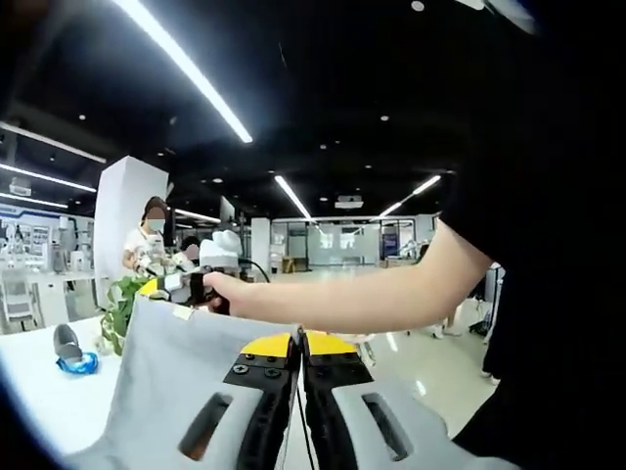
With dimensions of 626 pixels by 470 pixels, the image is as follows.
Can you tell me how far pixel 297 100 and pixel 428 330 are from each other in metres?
3.453

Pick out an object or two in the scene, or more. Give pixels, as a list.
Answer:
- grey towel (166, 377)

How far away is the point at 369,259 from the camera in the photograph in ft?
17.167

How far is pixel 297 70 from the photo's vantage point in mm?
1638

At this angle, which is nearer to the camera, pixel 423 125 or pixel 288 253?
pixel 423 125

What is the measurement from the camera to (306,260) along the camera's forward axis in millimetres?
5456

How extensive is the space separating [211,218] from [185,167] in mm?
1926

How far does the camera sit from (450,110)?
1904 mm

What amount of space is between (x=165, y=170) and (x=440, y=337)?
5.235 metres

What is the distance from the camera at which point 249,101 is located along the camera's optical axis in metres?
2.032

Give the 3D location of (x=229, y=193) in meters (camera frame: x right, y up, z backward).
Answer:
(-1.787, 1.064, -4.591)

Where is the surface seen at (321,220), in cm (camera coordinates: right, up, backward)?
(43.5, 47.6, -555.1)

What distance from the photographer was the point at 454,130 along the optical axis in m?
2.329

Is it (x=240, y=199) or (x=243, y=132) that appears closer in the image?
(x=243, y=132)

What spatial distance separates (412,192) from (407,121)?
234.3 cm

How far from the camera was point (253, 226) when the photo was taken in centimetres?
566.9

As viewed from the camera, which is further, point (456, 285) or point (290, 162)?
point (290, 162)

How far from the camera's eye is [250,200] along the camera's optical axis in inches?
203.06
